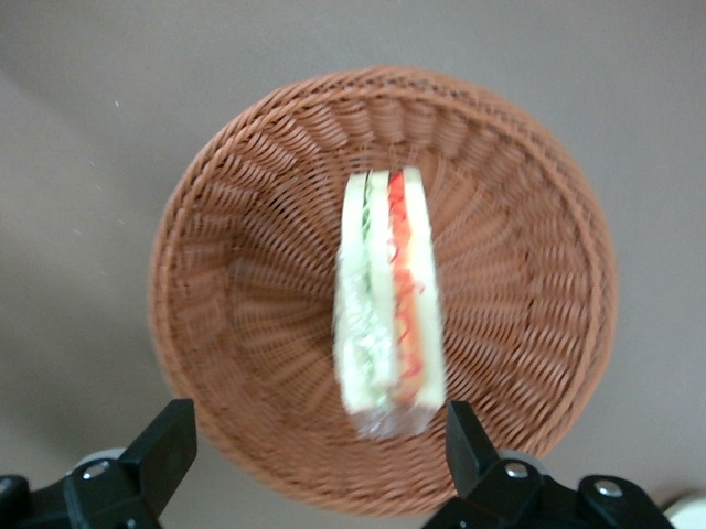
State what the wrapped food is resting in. The wrapped food is in a round woven basket.
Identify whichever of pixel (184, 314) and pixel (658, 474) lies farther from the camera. Pixel (658, 474) is deeper.
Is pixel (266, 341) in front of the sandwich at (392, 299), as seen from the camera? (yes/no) no
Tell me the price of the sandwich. Can't tell from the photo.
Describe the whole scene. A round, reddish-brown woven basket sits on a plain grey surface, with a sandwich in clear wrapping inside it. The sandwich has white bread with green and red-orange fillings. Two black gripper fingers are visible at the bottom edge of the photo.
